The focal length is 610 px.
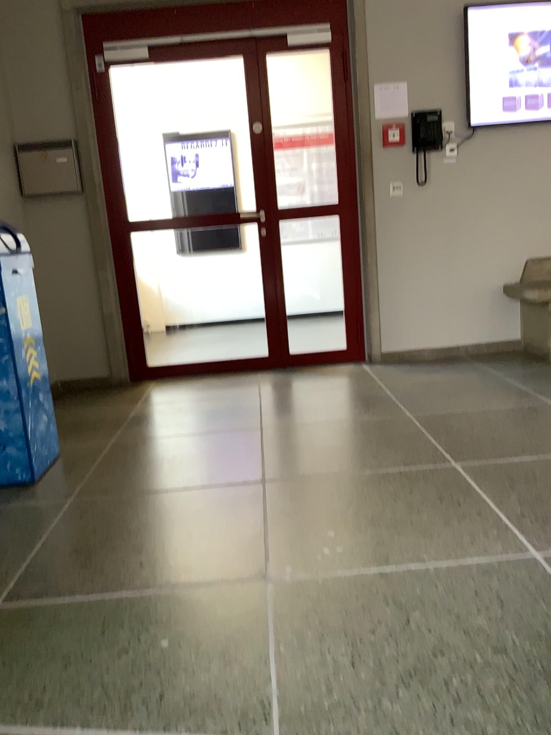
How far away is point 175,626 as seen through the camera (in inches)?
57.6

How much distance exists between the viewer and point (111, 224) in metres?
4.12

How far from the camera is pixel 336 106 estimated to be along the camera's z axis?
3.96 metres

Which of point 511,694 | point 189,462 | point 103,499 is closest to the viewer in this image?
point 511,694

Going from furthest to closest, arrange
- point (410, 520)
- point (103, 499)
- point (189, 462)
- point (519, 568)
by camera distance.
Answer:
point (189, 462) > point (103, 499) > point (410, 520) > point (519, 568)

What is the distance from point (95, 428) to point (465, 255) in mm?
2661

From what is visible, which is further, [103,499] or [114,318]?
[114,318]

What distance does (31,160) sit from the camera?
152 inches

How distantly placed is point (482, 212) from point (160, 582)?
11.1 ft

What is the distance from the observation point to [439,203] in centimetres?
411

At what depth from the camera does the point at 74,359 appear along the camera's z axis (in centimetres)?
425

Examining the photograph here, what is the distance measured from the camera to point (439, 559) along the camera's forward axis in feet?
5.44

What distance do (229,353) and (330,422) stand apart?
5.25 ft

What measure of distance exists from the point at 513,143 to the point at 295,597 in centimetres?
356

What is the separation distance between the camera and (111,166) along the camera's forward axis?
4090mm

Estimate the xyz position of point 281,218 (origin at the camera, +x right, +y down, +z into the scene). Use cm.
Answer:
(5, -95, 412)

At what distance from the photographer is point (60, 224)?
13.4 feet

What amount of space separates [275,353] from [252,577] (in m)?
2.68

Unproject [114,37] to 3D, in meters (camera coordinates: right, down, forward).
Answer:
(-1.01, -2.04, 3.89)

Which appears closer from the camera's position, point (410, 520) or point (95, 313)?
point (410, 520)

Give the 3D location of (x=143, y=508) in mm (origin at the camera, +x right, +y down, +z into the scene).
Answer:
(-454, 517, 2135)

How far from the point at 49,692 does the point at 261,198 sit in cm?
339

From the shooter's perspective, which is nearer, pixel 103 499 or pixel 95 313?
pixel 103 499
